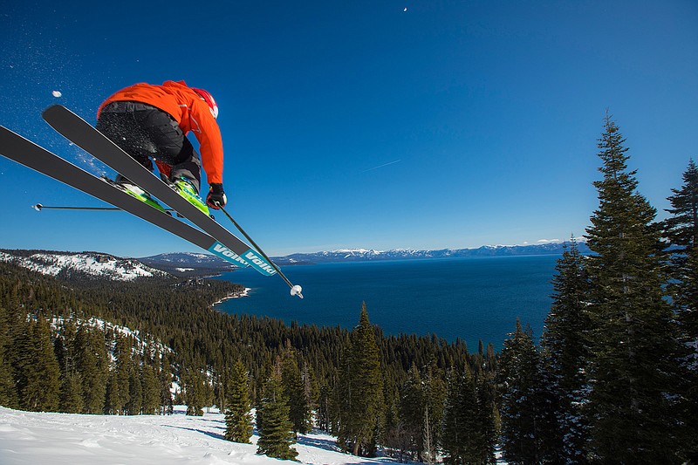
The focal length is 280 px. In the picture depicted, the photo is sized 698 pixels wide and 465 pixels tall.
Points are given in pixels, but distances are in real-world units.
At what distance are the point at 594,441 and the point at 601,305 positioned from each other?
391 cm

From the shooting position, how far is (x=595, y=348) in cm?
863

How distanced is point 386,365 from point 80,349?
146 ft

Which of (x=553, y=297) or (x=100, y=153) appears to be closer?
(x=100, y=153)

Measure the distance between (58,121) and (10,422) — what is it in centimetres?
570

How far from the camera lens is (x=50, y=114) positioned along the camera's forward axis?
2.27 metres

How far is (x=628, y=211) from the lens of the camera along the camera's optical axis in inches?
346

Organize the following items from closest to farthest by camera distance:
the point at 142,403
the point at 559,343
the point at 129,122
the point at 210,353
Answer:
the point at 129,122
the point at 559,343
the point at 142,403
the point at 210,353

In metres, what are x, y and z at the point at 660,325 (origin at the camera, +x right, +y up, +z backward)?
(8.43, -2.53, -7.59)

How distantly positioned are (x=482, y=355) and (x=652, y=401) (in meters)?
53.4

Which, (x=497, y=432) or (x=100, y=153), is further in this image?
(x=497, y=432)

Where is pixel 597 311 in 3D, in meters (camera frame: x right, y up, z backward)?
(8.54, -2.73, -9.63)

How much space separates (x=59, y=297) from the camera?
6606 cm

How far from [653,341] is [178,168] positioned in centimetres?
1161

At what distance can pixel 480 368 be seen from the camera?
44.4m

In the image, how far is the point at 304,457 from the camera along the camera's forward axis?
17250mm

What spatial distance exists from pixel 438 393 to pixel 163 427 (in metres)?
23.1

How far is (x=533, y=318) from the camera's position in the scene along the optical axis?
233 feet

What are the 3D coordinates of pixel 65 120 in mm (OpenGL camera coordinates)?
(-2323, 914, -2291)

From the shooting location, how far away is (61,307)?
61.8m

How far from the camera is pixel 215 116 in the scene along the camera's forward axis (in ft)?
9.34

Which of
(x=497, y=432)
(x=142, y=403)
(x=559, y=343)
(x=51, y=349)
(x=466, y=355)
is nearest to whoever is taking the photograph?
(x=559, y=343)

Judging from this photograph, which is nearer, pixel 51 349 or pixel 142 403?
pixel 51 349
